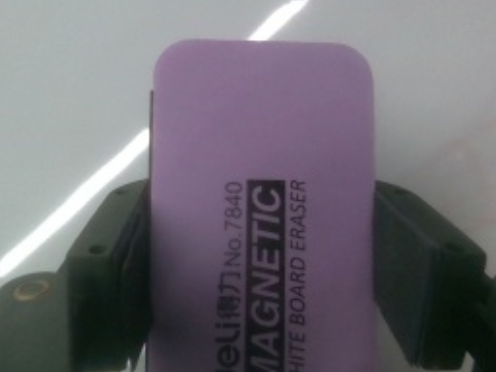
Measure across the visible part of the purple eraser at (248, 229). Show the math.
Physical span ≈ 4.4 cm
Edge pixels: (152, 229), (371, 229)
Span in the image = 371 - 152 = 219 px
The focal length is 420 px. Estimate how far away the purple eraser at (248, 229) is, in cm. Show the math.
Depth = focal length · physical span / span in the image = 420 · 4.4 / 219 = 8.4 cm
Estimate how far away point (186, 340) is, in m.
0.083
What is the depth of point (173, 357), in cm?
8.2
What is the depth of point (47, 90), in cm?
12.4
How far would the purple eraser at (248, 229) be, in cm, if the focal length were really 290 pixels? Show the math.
Depth = focal length · physical span / span in the image = 290 · 4.4 / 219 = 5.8 cm
